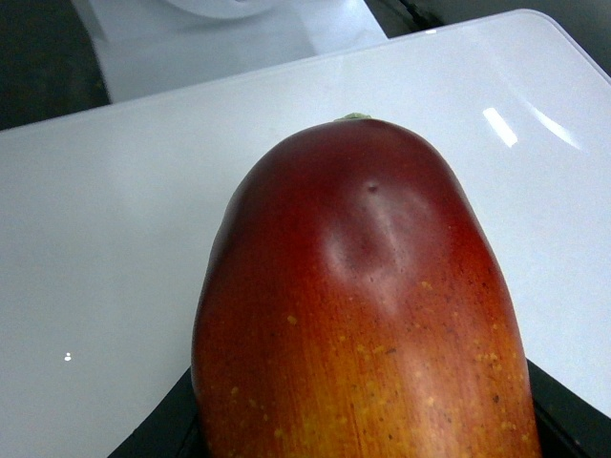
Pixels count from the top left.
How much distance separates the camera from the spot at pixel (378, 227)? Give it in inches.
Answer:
2.6
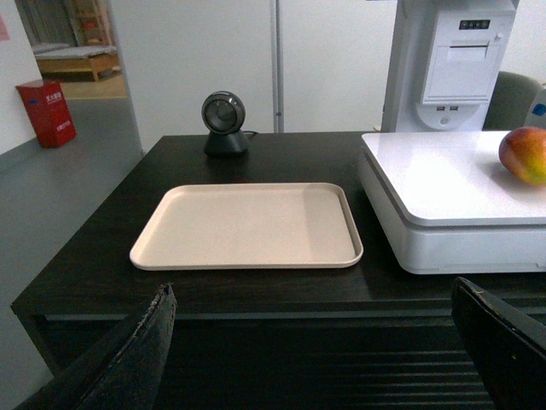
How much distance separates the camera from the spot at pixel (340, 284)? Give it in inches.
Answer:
16.0
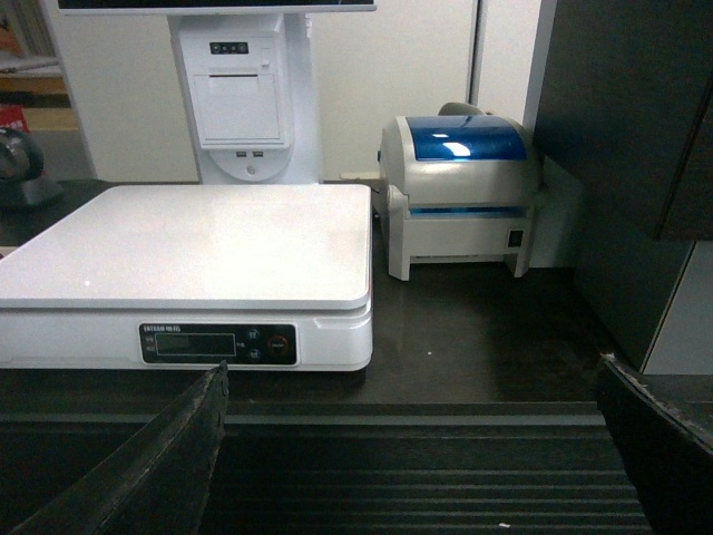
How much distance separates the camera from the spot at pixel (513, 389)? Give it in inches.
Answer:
15.7
